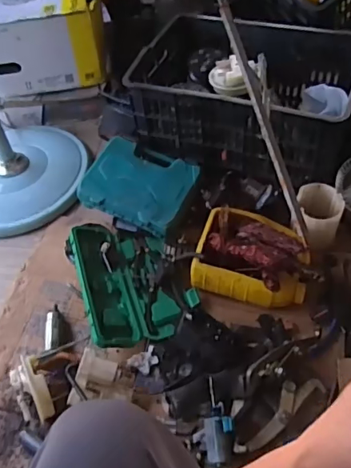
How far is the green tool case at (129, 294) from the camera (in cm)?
98.9
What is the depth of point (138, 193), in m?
1.078
